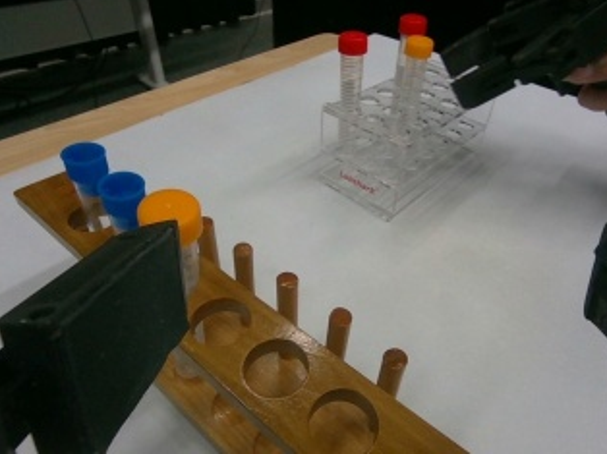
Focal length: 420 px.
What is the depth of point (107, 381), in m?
0.064
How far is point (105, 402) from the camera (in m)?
0.064
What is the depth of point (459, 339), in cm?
26.3
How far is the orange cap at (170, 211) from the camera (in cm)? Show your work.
True size ≈ 2.2 cm
Edges: (144, 199), (202, 226)
Size in pixels = √((202 - 144)² + (226 - 199)²) = 64 px
Depth = focal length · true size / size in pixels = 420 · 2.2 / 64 = 14.4 cm
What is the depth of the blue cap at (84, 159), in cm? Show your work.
True size ≈ 2.0 cm
Edges: (84, 143), (84, 188)
Size in pixels = 188 - 143 = 45 px
Depth = focal length · true size / size in pixels = 420 · 2.0 / 45 = 18.7 cm
